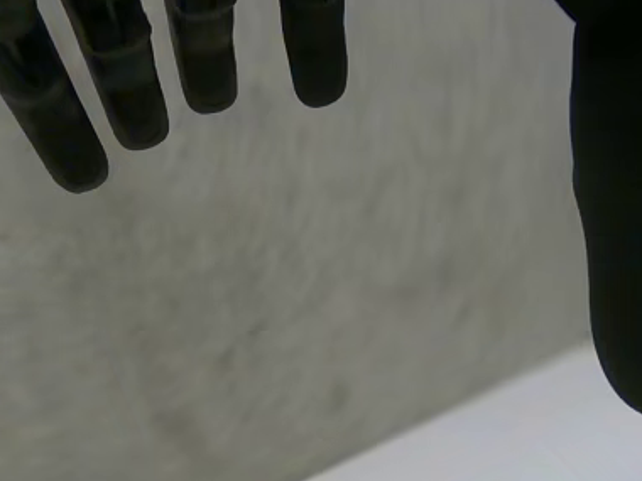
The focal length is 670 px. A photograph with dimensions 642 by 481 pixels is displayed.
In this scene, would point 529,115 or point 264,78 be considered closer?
point 264,78

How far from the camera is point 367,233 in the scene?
29.76 inches

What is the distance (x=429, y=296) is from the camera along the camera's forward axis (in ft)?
2.608

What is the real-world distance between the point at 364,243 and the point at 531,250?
0.277m

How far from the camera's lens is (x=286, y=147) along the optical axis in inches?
28.03

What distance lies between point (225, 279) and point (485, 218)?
0.370 metres

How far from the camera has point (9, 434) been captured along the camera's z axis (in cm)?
53.8

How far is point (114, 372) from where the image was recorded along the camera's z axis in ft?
1.936

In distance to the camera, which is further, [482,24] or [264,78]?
[482,24]

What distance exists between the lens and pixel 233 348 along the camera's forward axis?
65.3 cm

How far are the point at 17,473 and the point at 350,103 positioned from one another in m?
0.504

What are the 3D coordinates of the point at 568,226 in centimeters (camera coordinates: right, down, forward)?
(35.0, -1.8, 94.2)

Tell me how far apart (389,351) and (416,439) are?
0.339ft

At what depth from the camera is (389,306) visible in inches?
29.96

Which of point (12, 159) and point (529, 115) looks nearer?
point (12, 159)

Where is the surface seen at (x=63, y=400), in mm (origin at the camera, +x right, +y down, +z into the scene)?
(-224, 139, 564)

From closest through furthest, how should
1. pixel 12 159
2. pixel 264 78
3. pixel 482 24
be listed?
1. pixel 12 159
2. pixel 264 78
3. pixel 482 24

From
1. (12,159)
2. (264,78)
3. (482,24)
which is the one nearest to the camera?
(12,159)

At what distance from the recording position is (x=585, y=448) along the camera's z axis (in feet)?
1.900

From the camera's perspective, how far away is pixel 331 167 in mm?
739

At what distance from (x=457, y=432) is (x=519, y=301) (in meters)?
0.242

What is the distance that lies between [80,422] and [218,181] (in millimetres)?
263

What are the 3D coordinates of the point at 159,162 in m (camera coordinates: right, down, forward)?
(-0.152, -0.072, 0.637)
